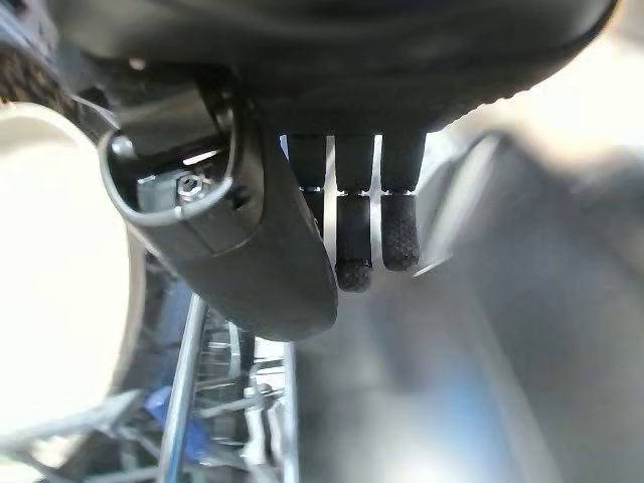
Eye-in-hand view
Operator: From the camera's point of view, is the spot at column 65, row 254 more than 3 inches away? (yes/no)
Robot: yes
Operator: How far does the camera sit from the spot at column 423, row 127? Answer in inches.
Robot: about 3.2 inches
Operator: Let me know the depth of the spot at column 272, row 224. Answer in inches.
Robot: about 2.4 inches
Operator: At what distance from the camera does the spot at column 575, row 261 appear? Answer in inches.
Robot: about 5.4 inches
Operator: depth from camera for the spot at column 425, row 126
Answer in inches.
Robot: about 3.1 inches
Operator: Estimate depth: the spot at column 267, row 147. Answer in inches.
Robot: about 2.4 inches
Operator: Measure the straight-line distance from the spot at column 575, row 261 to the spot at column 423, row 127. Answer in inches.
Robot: about 4.4 inches
